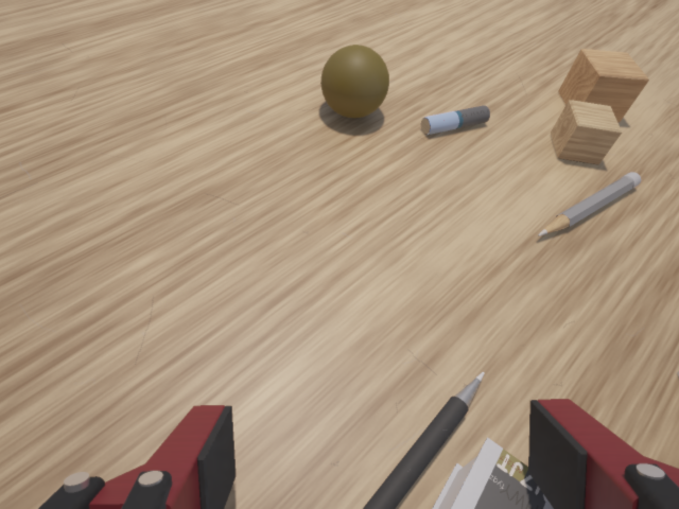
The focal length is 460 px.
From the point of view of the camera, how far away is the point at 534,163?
0.273 metres

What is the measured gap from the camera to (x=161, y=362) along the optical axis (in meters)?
0.172

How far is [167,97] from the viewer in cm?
27.3

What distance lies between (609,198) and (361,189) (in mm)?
133

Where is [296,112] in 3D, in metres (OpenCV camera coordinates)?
(-0.026, -0.085, 0.277)

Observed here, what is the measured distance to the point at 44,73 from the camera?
0.898ft

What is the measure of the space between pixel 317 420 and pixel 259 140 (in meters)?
0.158

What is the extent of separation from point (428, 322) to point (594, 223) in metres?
0.118

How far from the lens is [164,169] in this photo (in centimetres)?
23.5

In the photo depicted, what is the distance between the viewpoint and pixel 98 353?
171 mm

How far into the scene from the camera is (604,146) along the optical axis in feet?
0.878

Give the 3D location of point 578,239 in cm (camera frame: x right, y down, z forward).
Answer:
(12.2, -0.8, 23.8)

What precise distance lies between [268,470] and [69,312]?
0.100 metres

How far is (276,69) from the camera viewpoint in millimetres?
305
